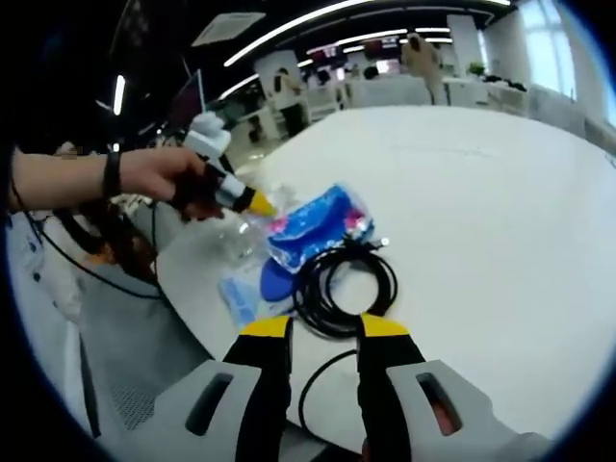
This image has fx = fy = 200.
distance camera the spot at pixel 424,68
Roughly is fine. about 170 cm
depth from camera for the spot at pixel 284,106
Roughly is fine. about 299 cm
From the spot at pixel 284,106, how far is the spot at pixel 383,206? Roughly is fine. about 339 cm
what depth is the spot at pixel 350,322 at
Roughly is fine. about 18 cm
Looking at this photo, is the spot at pixel 383,206 or the spot at pixel 248,100 farther from where the picture was taken? the spot at pixel 248,100
how far apart the spot at pixel 399,206 and the spot at pixel 350,322
Roughly is fine. about 20 cm
Next, the distance between the spot at pixel 212,299 and the spot at pixel 424,68. Roughly is fine. about 290 cm
